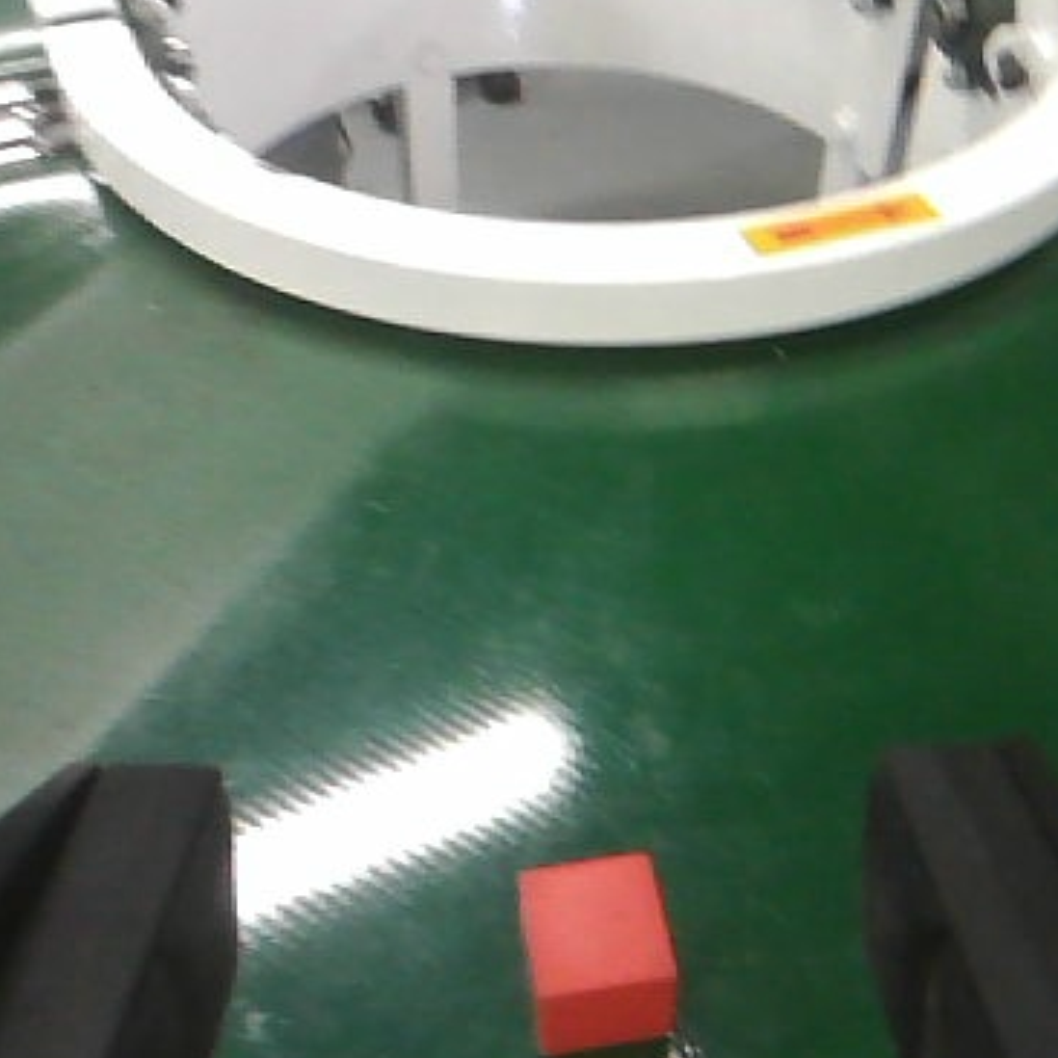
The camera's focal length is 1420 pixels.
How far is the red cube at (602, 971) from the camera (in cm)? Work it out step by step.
True span ≈ 4.7 cm
Edges: (586, 862), (614, 1045)
Apparent span = √((614 − 586)² + (1045 − 862)²) = 185 px
Distance = focal length × true span / apparent span = 1420 × 4.7 / 185 = 36.1 cm
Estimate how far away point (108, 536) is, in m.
0.514
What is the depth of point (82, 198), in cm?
67.6
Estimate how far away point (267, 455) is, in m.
0.545
